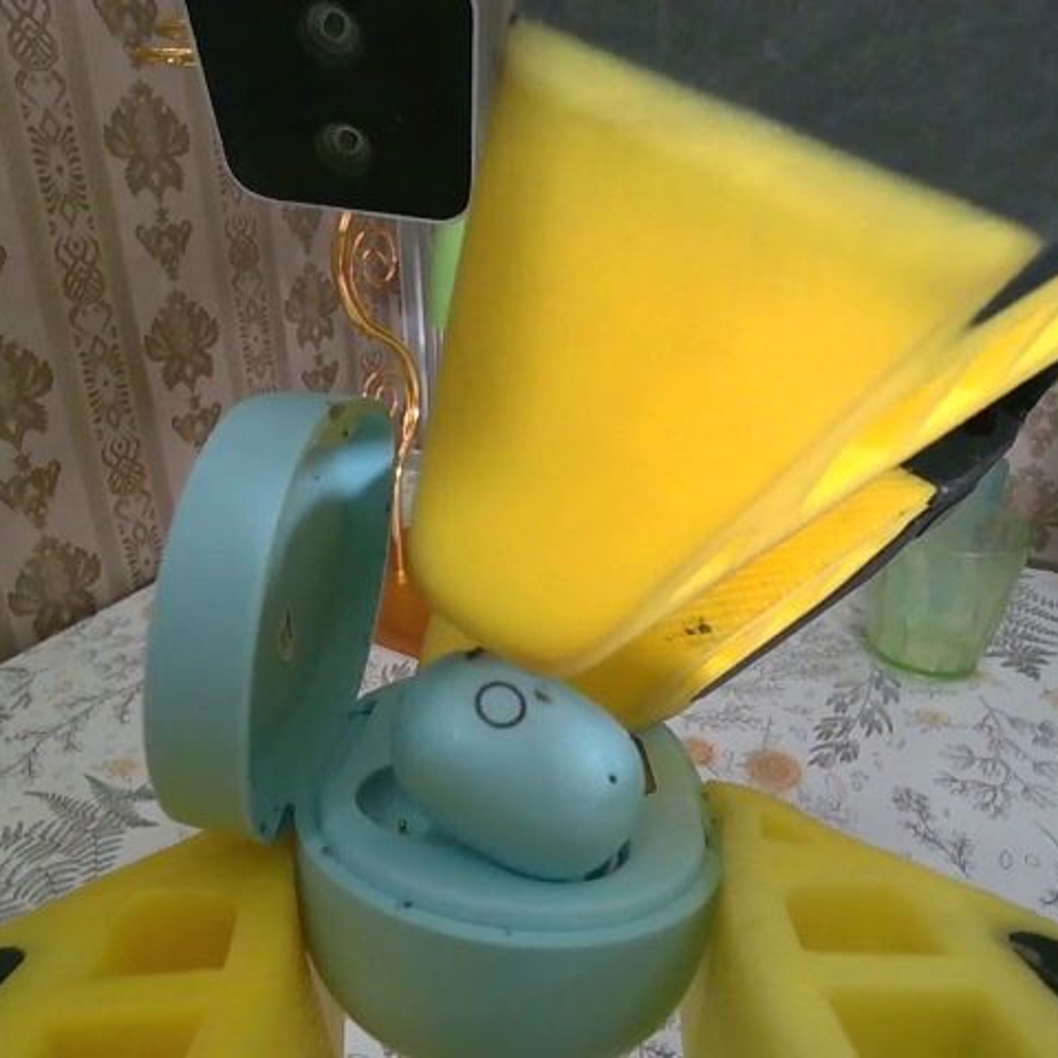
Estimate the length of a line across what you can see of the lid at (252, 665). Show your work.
Physical size ≈ 3.5 cm
Edges: (218, 826), (310, 395)
Apparent size = √((310 − 218)² + (826 − 395)²) = 441 px
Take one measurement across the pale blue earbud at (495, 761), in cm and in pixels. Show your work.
Physical size ≈ 2.1 cm
Edges: (393, 722), (638, 816)
Apparent size = √((638 − 393)² + (816 − 722)²) = 262 px
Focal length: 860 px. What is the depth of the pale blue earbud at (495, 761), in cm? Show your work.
Distance from the camera = focal length × physical size ÷ apparent size = 860 × 2.1 ÷ 262 = 6.9 cm
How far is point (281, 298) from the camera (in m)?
0.708
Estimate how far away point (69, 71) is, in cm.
51.8
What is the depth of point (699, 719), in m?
0.473
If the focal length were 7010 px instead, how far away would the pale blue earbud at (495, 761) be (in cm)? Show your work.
Distance from the camera = focal length × physical size ÷ apparent size = 7010 × 2.1 ÷ 262 = 56.2 cm
